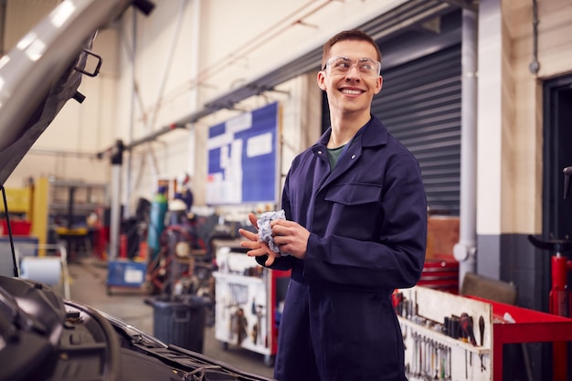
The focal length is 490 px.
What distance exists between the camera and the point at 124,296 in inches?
298

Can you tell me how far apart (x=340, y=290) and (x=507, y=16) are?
300 cm

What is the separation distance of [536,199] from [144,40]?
11.5 m

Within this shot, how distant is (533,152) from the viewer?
3.35 meters

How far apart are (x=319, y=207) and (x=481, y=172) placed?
2.53 m

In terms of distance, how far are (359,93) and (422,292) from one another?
1732 mm

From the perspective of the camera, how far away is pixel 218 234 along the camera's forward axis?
20.3 feet

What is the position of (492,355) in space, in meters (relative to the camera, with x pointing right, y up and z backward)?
(0.93, -0.75, -2.21)

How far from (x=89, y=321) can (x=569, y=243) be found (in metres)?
2.66

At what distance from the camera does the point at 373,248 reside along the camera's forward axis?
122 centimetres

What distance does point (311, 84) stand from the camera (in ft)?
20.1

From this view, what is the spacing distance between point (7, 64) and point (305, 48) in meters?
4.32

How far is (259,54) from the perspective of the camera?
23.4 feet

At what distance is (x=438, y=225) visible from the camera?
407 centimetres

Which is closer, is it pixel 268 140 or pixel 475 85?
pixel 475 85

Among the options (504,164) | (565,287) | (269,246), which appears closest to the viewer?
(269,246)

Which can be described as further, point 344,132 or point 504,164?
point 504,164

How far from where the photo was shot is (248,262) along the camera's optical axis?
4.38 m

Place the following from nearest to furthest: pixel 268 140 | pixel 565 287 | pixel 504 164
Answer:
pixel 565 287, pixel 504 164, pixel 268 140

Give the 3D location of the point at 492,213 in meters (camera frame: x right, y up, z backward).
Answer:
(1.45, -0.16, -3.43)

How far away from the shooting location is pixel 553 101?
3.36m

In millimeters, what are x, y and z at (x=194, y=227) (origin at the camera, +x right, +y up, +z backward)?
(-1353, -552, -7191)
